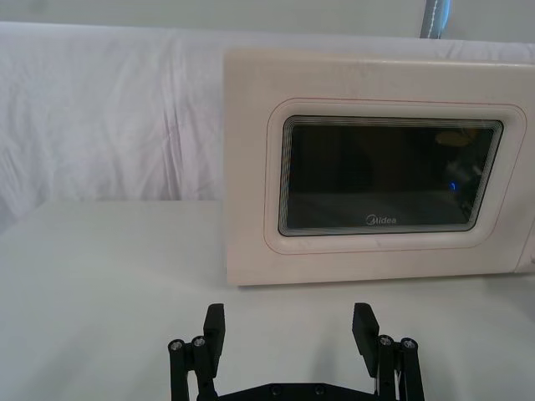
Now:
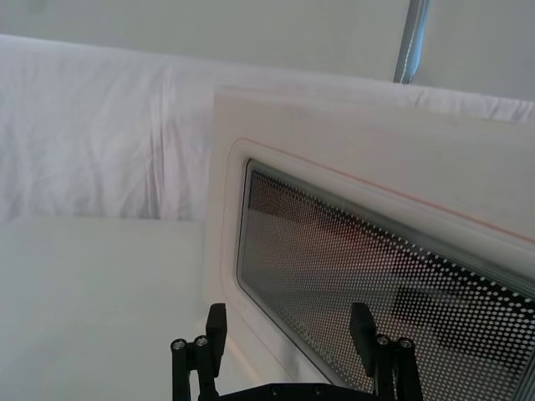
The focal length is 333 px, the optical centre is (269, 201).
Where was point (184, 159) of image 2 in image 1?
[200, 137]
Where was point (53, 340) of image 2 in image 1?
[78, 324]
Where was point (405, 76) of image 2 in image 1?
[433, 31]
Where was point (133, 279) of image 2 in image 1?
[154, 261]
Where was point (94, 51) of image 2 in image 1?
[100, 30]
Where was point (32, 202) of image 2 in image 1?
[56, 190]
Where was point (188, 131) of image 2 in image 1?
[202, 108]
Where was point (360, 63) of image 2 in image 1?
[382, 22]
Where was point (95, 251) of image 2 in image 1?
[117, 235]
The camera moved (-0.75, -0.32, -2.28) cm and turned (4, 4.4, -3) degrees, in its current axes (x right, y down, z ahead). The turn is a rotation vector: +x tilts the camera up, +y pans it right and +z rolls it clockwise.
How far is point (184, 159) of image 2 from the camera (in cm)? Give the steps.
In image 1: (200, 137)
Lens distortion: small
Without the rotation = (200, 137) rotated by (-4, -4.4, 3) degrees = (177, 156)
Shift in x = 177 - 184 = -7 px, too small to triangulate
Depth ≈ 67.9 cm
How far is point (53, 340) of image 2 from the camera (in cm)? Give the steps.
In image 1: (78, 324)
Lens distortion: small
Without the rotation = (78, 324) rotated by (-4, -4.4, 3) degrees = (29, 346)
Shift in x = 29 - 53 = -24 px
Pixels from centre = 29 - 269 = -240 px
Depth = (focal length × move right - pixels from centre × move ahead) / shift = (333 × (-0.75) - (-240) × (-2.28)) / (-24) = (-249.75 - 547.2) / (-24) = -796.95 / (-24) = 33.2 cm
